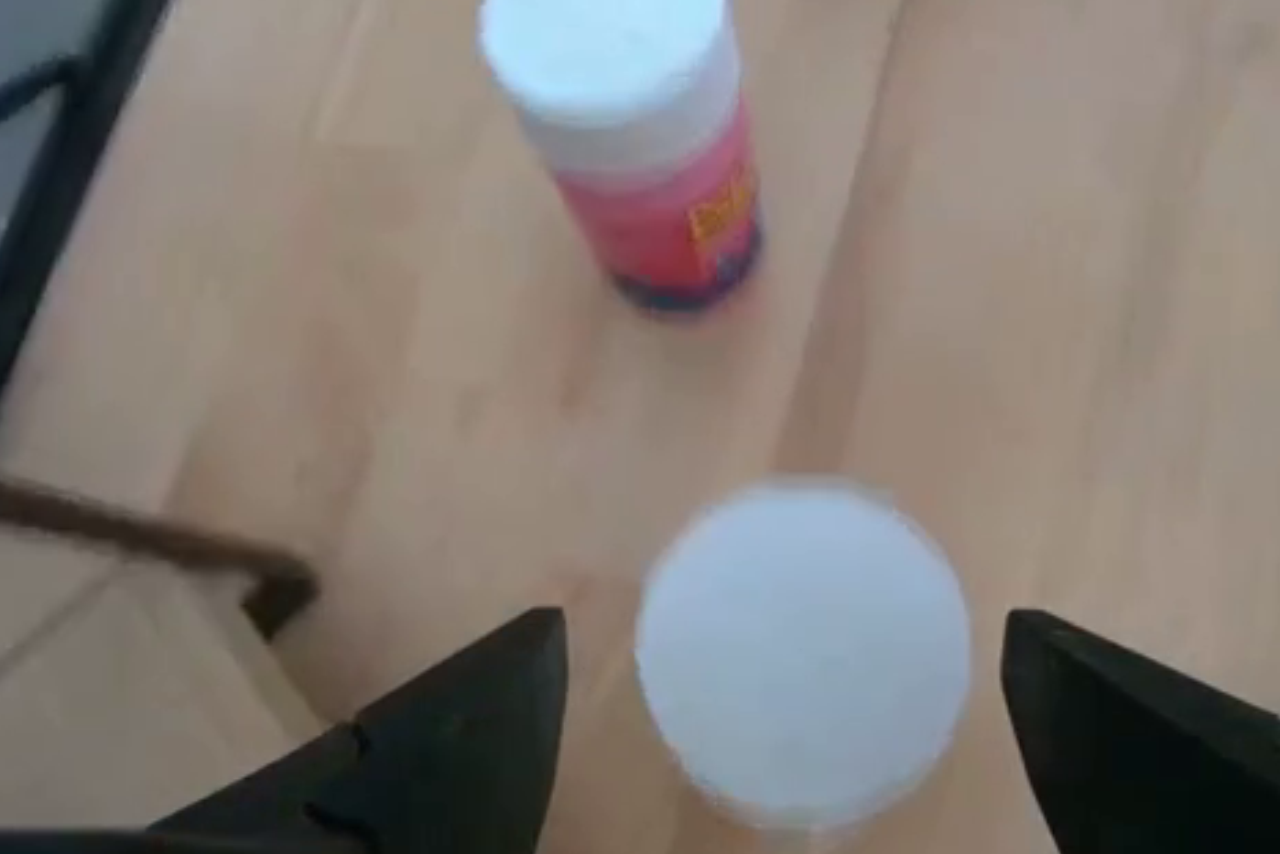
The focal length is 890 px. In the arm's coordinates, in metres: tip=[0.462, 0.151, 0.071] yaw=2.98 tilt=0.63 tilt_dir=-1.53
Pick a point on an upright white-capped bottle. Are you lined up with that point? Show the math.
Upright white-capped bottle: pixel (797, 649)
Where the gripper would land if lowered vertically: (800, 649)
Offset right in the image ≈ -0.001 m
Offset up in the image ≈ 0.000 m
Image right, in the arm's axes = (cos(yaw), sin(yaw)) = (cos(2.98), sin(2.98)) = (-0.987, 0.161)
Image up, in the arm's axes = (-sin(yaw), cos(yaw)) = (-0.161, -0.987)
Move = offset right × image right + offset up × image up = -0.001 × (-0.987, 0.161) + 0.000 × (-0.161, -0.987) = (0.001, 0.000) m
Goal = tip + move = (0.462, 0.151) + (0.001, 0.000) = (0.463, 0.151) m
Distance to move = √(0.001² + 0.000²) = 0.001 m
Lined up (within 0.02 m)? 0.001 < 0.02, so yes
